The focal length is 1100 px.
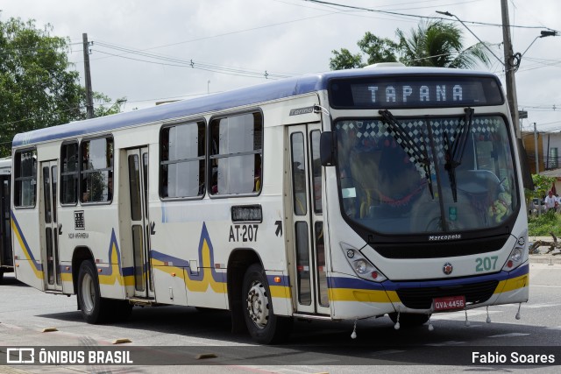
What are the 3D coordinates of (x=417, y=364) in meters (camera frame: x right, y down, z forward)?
(1.39, 1.80, 11.19)

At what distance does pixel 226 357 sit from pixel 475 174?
349cm

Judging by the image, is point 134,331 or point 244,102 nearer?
point 244,102

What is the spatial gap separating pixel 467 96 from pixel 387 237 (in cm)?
206

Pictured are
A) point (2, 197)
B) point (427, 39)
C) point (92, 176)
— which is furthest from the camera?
point (427, 39)

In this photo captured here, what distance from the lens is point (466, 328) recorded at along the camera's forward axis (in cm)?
1421

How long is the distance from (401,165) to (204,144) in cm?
347

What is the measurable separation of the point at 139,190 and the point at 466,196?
6.00 meters

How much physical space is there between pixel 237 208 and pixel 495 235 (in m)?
3.30

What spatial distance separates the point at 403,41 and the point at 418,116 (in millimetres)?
28412

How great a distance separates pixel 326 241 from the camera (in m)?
11.9

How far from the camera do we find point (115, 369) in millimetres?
11750

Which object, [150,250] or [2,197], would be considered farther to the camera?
[2,197]

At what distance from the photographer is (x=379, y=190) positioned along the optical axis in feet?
39.0

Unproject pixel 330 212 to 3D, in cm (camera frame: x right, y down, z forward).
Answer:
(54, 27, 1183)

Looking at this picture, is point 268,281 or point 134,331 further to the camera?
point 134,331

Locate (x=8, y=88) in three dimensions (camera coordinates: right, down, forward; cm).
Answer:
(-1657, -598, 6725)

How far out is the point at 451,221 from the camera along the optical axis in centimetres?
1200

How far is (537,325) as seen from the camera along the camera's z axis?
13.9 m

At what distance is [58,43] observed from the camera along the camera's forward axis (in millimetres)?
69562

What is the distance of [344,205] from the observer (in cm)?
1183

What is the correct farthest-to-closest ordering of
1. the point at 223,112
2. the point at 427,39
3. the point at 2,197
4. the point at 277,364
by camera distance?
the point at 427,39 > the point at 2,197 > the point at 223,112 > the point at 277,364

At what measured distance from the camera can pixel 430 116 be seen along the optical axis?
12.2 meters
